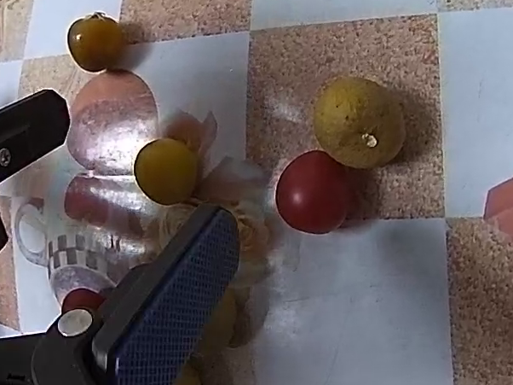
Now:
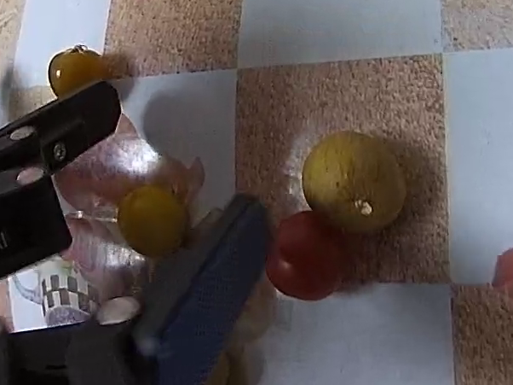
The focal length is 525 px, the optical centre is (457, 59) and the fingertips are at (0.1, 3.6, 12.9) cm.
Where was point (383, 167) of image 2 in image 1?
[388, 106]
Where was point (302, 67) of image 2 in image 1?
[311, 27]
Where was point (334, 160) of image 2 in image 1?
[344, 97]
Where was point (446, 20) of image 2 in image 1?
out of view
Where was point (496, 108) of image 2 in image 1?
[485, 60]
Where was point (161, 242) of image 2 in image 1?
[175, 189]
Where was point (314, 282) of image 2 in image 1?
[321, 216]
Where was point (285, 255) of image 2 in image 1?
[296, 188]
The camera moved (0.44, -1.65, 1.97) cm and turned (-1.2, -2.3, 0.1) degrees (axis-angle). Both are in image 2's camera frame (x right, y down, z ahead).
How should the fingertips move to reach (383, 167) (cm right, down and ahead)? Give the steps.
In image 1: (388, 106)
Lens distortion: small
With the camera's turn undone = (388, 106) rotated by (1.2, 2.3, -0.1) degrees = (410, 95)
Parallax in y = 95 - 167 = -72 px
Pixels from centre = 95 - 59 = 36 px
Depth = (focal length * move down - pixels from centre * move ahead) / parallax = (525 * (-1.65) - 36 * 1.97) / (-72) = (-866.25 - 70.92) / (-72) = -937.17 / (-72) = 13.0 cm
Right of the camera = (x - centre x) * depth / focal length = (383 - 457) * 13.0 / 525 = -1.8 cm
Down from the camera = (y - centre y) * depth / focal length = (167 - 59) * 13.0 / 525 = 2.7 cm
From the fingertips = (right, down, depth) - fingertips = (-1.8, 2.7, 13.0) - (0.1, 3.6, 12.9) = (-1.9, -0.9, 0.1) cm
Is that point where the fingertips would close? yes
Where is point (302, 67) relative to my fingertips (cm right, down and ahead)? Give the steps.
In image 1: (311, 27)
Lens distortion: small
With the camera's turn undone = (311, 27) rotated by (1.2, 2.3, -0.1) degrees = (333, 17)
Parallax in y = 17 - 67 = -50 px
Pixels from centre = 17 - 59 = -42 px
Depth = (focal length * move down - pixels from centre * move ahead) / parallax = (525 * (-1.65) - (-42) * 1.97) / (-50) = (-866.25 - (-82.74)) / (-50) = -783.51 / (-50) = 15.7 cm
Right of the camera ≈ -4.8 cm
Down from the camera ≈ 0.2 cm
From the fingertips = (right, down, depth) - fingertips = (-4.8, 0.2, 15.7) - (0.1, 3.6, 12.9) = (-4.9, -3.4, 2.8) cm
Is that point where the fingertips would close? no
